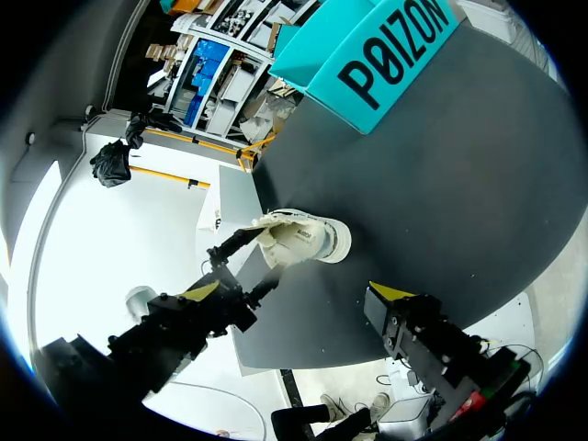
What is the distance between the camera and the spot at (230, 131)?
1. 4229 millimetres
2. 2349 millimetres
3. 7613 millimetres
2.
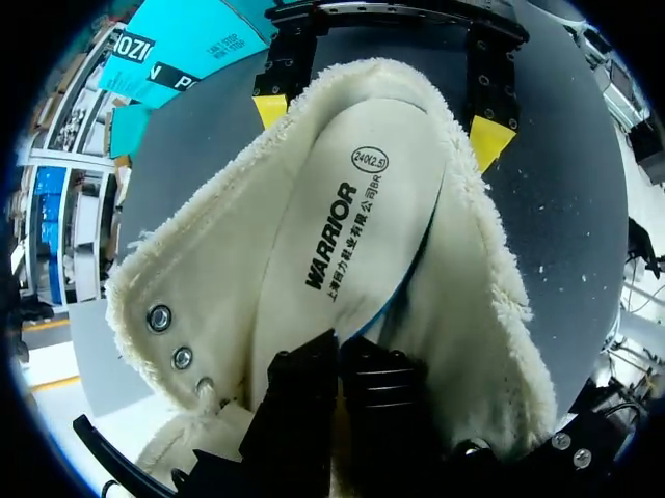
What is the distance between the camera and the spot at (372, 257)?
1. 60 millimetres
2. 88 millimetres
2.
